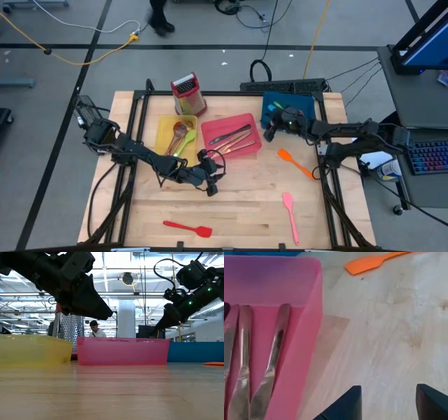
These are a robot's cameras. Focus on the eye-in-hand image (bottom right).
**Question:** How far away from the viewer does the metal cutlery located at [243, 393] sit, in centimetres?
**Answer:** 23.2

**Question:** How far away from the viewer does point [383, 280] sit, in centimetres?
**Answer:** 35.0

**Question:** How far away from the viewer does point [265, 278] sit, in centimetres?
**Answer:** 30.2

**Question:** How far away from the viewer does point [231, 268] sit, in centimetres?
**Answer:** 30.1

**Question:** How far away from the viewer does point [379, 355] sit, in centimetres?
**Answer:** 25.0

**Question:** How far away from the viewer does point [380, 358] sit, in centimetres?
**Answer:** 24.8

